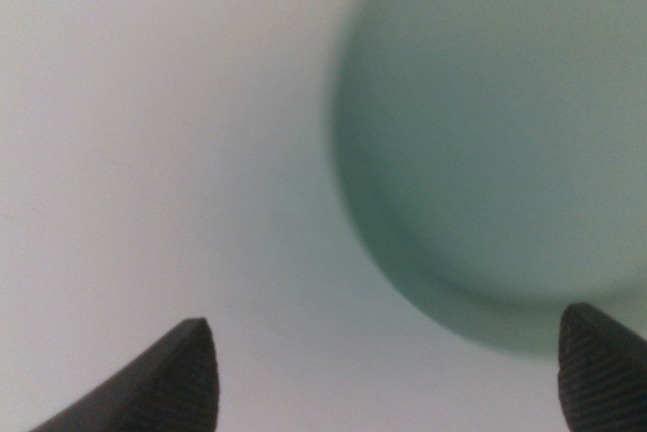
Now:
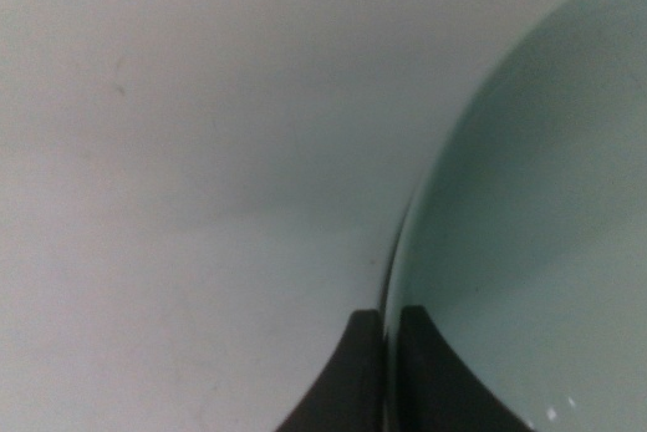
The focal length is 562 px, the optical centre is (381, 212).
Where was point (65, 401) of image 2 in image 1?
out of view
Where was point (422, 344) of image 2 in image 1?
on the gripper
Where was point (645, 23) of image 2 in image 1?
out of view
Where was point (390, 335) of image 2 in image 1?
on the gripper
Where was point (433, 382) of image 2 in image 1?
on the gripper
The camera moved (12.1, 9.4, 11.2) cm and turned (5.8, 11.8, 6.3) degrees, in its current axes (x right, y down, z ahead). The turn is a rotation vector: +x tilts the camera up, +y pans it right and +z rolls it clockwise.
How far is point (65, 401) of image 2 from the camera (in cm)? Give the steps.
Same point in image 1: out of view, so can't triangulate
Depth by eye: about 14.0 cm
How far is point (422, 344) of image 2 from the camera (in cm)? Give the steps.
Same point in image 1: it moves with the camera, so can't triangulate
Depth by eye: about 9.8 cm
